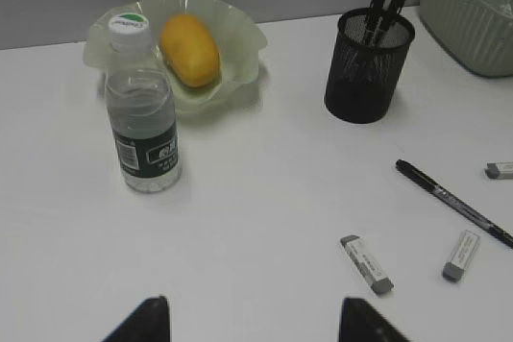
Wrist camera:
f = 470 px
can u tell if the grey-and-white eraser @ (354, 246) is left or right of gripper My answer: right.
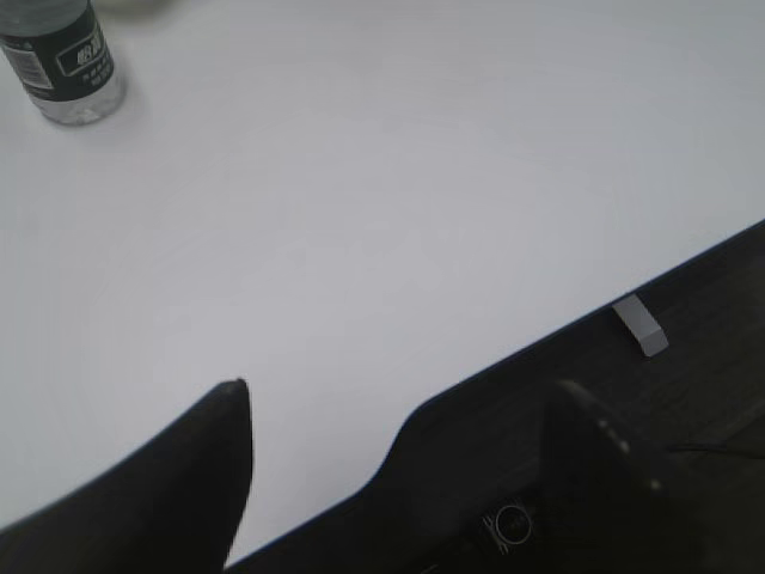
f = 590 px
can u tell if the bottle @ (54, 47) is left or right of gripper My answer: left.
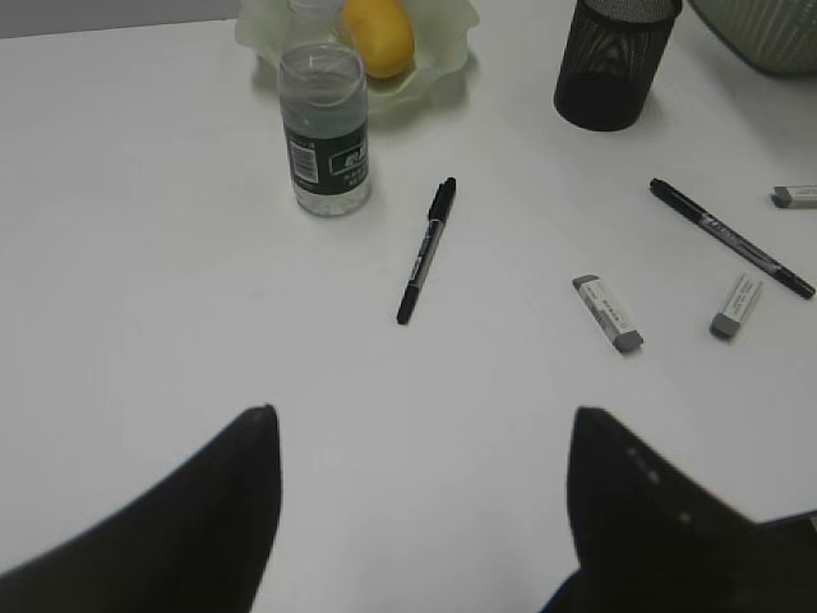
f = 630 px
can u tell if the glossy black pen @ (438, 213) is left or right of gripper My answer: right.
